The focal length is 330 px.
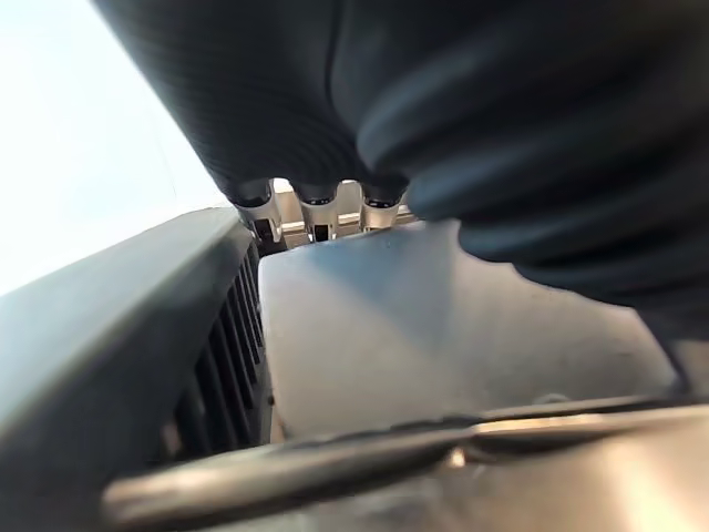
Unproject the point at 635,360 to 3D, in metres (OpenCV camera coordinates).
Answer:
(0.056, 0.017, 0.069)

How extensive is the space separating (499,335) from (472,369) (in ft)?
0.035

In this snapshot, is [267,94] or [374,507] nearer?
[374,507]

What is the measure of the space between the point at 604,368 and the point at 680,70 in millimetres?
53

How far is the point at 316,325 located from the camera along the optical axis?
9.1 cm

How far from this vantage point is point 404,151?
0.197 feet

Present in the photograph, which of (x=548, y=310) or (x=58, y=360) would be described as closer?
(x=58, y=360)

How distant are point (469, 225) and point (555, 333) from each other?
3.2 cm

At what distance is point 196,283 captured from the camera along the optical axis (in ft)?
0.256

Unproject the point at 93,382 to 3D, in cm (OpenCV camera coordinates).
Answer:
(-3.9, 1.5, 4.8)

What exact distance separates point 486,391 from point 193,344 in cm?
6.3

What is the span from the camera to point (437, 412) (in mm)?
72

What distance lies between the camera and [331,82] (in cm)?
6.1

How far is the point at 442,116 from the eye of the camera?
0.171 feet

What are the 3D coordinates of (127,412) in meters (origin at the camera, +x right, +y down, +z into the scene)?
(-0.035, 0.021, 0.051)

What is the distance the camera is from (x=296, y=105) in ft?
0.228

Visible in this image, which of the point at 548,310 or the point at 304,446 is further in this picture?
the point at 548,310

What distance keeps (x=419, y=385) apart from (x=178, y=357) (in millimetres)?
52

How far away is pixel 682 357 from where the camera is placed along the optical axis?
2.56 inches

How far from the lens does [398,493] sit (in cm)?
4.7
